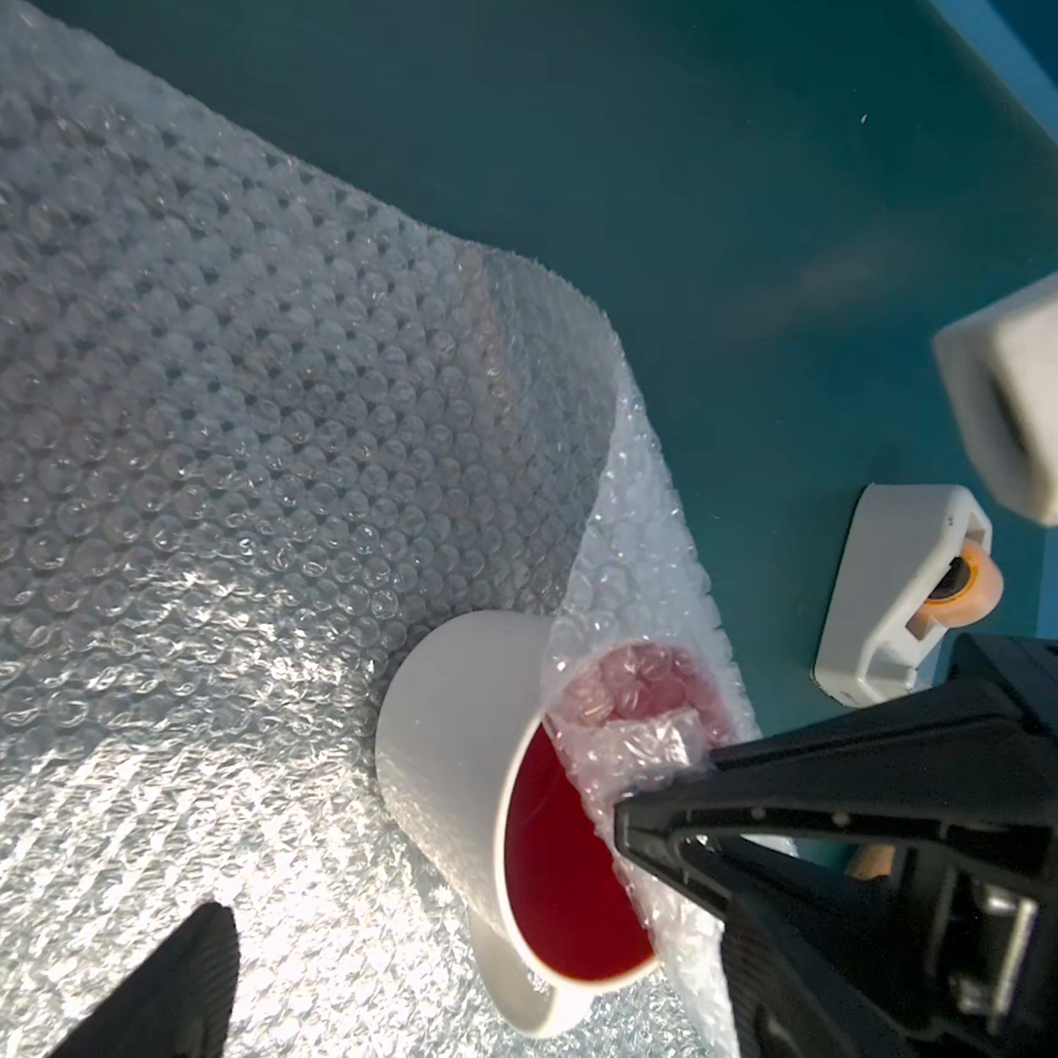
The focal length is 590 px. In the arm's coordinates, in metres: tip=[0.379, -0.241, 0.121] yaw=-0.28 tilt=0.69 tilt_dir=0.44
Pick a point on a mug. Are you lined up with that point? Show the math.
Mug: at (450, 725)
Going straight down, the gripper lands at: (308, 709)
Error right in the picture ≈ 0.024 m
Error up in the picture ≈ 0.005 m, ignoring height (the point only appears below the landing spot because of the viewpoint)
Picture right, in the arm's axes = (cos(yaw), sin(yaw)) = (cos(-0.28), sin(-0.28)) = (0.961, -0.276)
Picture up, in the arm's axes = (-sin(yaw), cos(yaw)) = (0.276, 0.961)
Move = error right × picture right + error up × picture up = 0.024 × (0.961, -0.276) + 0.005 × (0.276, 0.961) = (0.024, -0.002) m
Goal = tip + move = (0.379, -0.241) + (0.024, -0.002) = (0.403, -0.243) m
Distance to move = √(0.024² + (-0.002)²) = 0.024 m
Lined up (within 0.02 m)? 0.024 ≥ 0.02, so no
